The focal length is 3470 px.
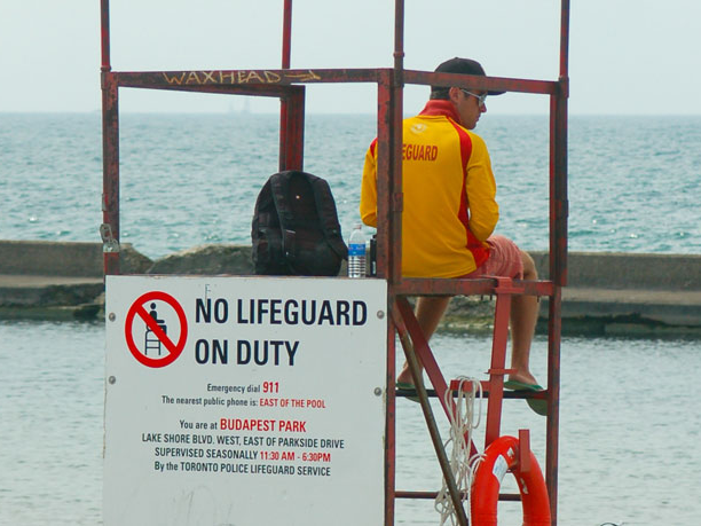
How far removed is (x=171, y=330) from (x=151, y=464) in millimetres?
486

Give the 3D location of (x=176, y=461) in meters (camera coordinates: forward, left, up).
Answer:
(12.29, 0.61, -0.70)

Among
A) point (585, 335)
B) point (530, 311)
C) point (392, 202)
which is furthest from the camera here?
point (585, 335)

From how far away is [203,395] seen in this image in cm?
1225

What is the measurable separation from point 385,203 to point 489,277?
1457mm

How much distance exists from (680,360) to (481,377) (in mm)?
4558

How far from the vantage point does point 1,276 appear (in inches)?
1746

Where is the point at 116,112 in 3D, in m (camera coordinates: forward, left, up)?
(12.80, 0.86, 0.55)

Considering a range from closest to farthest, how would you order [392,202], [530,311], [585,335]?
[392,202]
[530,311]
[585,335]

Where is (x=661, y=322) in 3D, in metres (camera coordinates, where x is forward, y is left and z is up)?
(38.19, -3.42, -0.66)

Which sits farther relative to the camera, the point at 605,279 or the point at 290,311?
the point at 605,279

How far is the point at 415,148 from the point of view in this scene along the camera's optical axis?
13.2m

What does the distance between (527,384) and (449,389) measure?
1.01 m

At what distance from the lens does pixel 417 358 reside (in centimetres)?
1326

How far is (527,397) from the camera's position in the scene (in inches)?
552

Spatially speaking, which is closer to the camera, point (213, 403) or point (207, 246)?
point (213, 403)

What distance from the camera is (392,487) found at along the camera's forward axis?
12.0 meters

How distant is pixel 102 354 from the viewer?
33331mm

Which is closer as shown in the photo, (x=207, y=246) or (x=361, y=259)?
(x=361, y=259)

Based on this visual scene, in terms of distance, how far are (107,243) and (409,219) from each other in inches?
47.6

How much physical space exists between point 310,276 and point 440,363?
1916 cm

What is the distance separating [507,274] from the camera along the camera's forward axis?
13.7m

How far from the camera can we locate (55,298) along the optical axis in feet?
137
